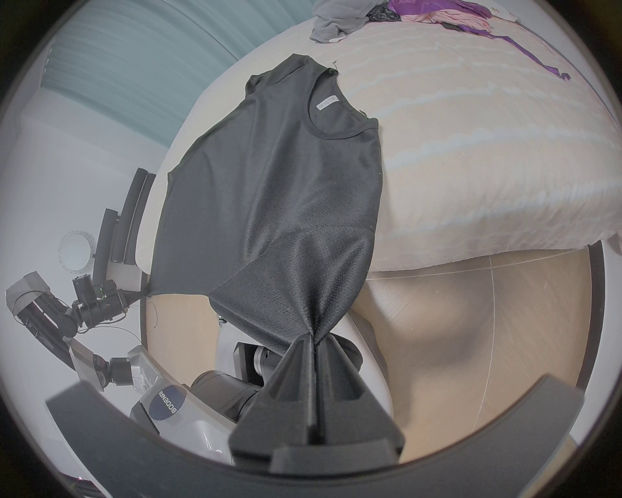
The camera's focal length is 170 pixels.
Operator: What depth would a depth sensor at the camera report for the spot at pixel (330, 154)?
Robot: 0.164 m.
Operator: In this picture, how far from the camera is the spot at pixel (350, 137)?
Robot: 0.158 m.
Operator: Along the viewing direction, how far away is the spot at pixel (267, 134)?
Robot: 0.228 m.
